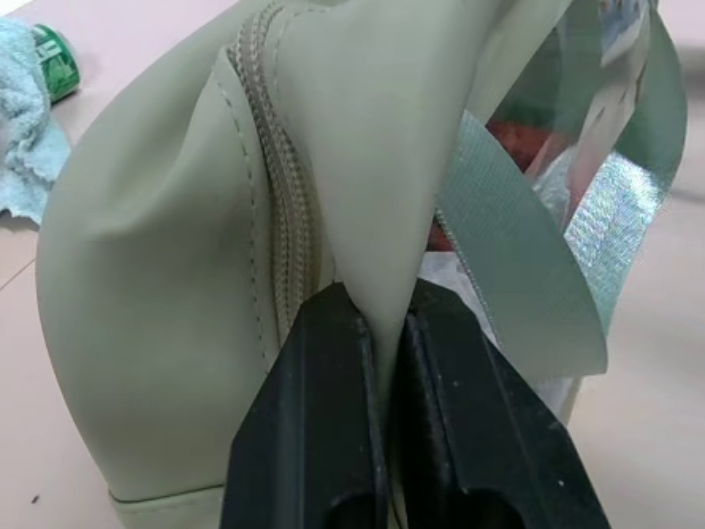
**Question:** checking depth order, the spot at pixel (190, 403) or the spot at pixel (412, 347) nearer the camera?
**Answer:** The spot at pixel (412, 347)

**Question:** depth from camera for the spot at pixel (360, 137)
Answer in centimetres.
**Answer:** 8.2cm

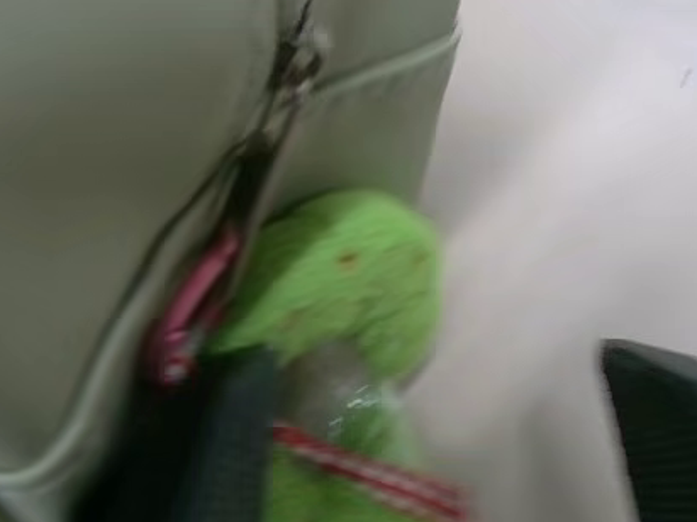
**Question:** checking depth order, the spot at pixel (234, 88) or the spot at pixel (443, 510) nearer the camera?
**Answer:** The spot at pixel (234, 88)

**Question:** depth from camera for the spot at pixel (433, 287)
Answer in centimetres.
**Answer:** 11.9cm

